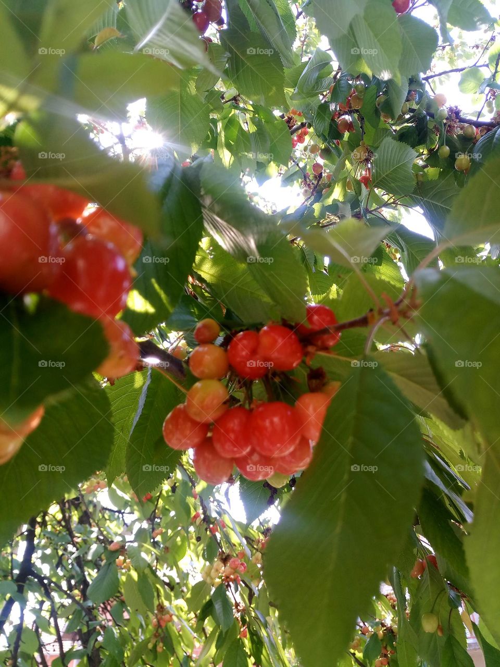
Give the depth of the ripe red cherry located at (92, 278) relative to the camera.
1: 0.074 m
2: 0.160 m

2

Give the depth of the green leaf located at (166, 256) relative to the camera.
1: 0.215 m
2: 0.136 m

1

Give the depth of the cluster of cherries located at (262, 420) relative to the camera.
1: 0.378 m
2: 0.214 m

2

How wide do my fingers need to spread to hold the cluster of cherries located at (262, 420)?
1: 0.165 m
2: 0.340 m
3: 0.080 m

3

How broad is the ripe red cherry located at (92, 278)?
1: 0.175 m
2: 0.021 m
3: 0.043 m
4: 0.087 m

2

